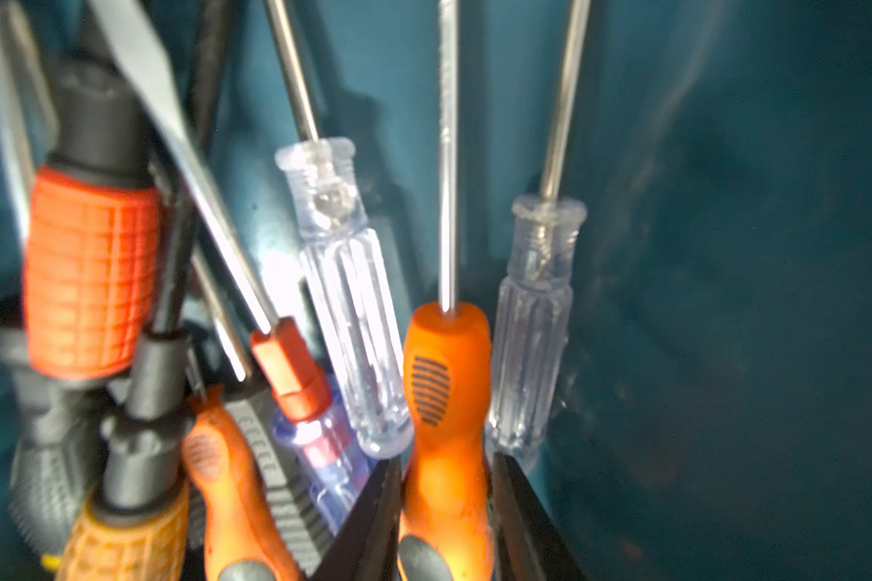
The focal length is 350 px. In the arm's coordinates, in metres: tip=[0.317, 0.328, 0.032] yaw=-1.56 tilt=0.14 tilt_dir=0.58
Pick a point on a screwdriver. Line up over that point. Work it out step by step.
Screwdriver: pixel (522, 376)
Spot straight below the gripper: (451, 473)
Gap right in the image: about 0.018 m
Gap up in the image: about 0.025 m
Image right, in the arm's axes = (cos(yaw), sin(yaw)) = (cos(-1.56), sin(-1.56)) = (0.011, -1.000)
Image up, in the arm's axes = (-sin(yaw), cos(yaw)) = (1.000, 0.011)
Move = gap right * image right + gap up * image up = 0.018 * (0.011, -1.000) + 0.025 * (1.000, 0.011) = (0.025, -0.018) m
Target = tip + move = (0.317, 0.328) + (0.025, -0.018) = (0.342, 0.310) m
Length of the move = sqrt(0.025^2 + (-0.018)^2) = 0.031 m
Lined up before moving (within 0.02 m)? 0.031 >= 0.02, so no
